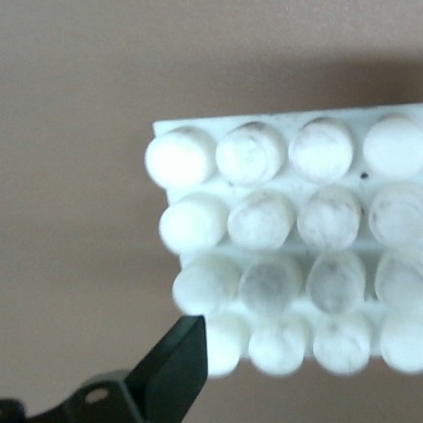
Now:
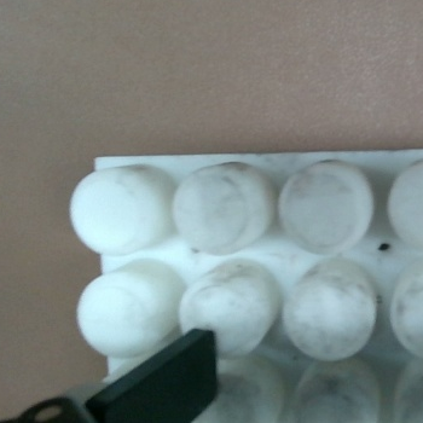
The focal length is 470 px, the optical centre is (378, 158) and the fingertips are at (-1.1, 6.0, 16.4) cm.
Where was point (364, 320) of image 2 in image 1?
[351, 226]
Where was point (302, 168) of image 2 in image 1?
[302, 125]
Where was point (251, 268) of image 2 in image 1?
[273, 195]
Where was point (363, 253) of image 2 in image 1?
[349, 180]
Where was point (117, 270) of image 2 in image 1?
[182, 199]
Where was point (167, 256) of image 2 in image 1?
[214, 190]
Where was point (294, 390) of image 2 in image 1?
[308, 272]
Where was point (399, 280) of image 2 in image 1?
[374, 198]
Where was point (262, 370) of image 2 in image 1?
[286, 261]
